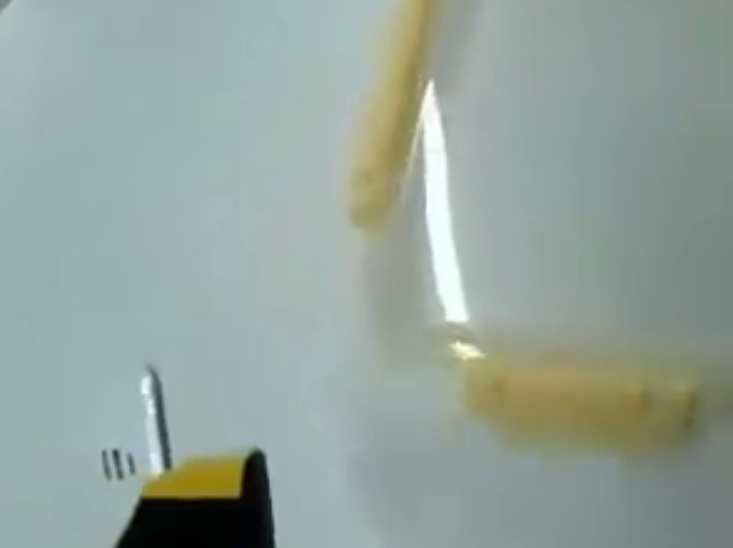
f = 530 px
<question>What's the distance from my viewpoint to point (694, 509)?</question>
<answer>11.7 centimeters</answer>
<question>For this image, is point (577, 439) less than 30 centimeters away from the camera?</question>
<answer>yep</answer>
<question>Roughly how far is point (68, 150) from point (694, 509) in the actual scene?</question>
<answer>35.1 centimeters</answer>
